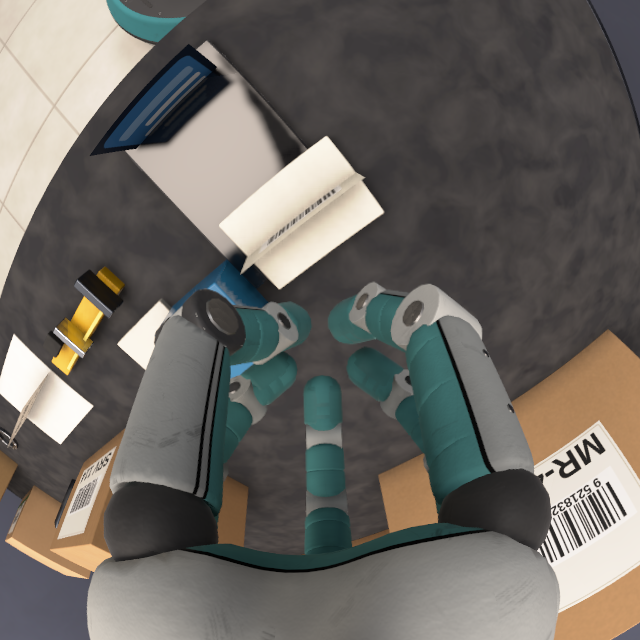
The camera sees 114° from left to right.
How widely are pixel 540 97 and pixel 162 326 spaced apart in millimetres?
397

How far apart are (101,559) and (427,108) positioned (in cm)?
67.4

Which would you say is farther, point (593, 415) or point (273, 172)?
point (593, 415)

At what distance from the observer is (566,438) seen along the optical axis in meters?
0.352

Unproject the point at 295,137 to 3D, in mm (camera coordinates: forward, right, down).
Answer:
(249, -21, -160)

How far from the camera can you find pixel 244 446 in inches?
18.64

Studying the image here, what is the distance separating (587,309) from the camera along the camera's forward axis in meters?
0.375

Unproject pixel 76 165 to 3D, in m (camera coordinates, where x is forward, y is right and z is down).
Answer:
(0.241, -0.256, -0.162)

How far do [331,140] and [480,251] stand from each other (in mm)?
200

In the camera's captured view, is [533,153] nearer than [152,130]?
No

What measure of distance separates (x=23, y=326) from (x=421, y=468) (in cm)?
68.4

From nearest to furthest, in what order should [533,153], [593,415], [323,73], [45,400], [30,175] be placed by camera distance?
[323,73], [533,153], [593,415], [45,400], [30,175]

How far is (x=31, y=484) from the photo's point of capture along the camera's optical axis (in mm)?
613

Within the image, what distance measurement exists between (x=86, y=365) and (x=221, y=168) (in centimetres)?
34.2

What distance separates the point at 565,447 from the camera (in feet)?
1.131

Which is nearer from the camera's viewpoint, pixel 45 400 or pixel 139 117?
pixel 139 117

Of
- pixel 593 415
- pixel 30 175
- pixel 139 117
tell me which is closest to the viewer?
pixel 139 117

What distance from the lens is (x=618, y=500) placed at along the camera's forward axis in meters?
0.236

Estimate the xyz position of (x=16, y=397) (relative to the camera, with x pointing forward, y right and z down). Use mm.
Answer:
(407, -584, 149)

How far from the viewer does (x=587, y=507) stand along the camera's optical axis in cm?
26.4

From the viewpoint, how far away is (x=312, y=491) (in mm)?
126

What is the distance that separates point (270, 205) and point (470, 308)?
0.260 m

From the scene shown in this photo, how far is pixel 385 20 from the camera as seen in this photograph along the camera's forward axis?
195mm
